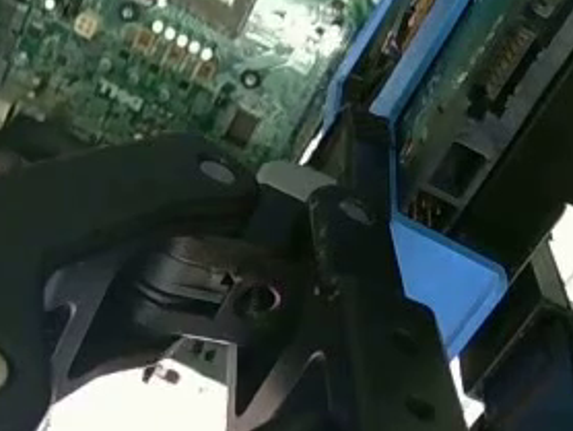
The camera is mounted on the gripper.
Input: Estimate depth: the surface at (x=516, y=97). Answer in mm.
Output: That's 118 millimeters.
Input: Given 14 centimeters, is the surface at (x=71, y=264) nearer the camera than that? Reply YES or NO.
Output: YES
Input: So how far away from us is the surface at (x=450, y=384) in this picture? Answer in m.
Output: It's 0.083 meters away.
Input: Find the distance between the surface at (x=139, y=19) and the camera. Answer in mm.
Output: 463 millimeters.
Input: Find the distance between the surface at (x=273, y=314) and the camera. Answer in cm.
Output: Roughly 11.0 centimeters from the viewpoint.
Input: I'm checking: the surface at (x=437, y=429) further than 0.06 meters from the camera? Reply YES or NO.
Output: YES
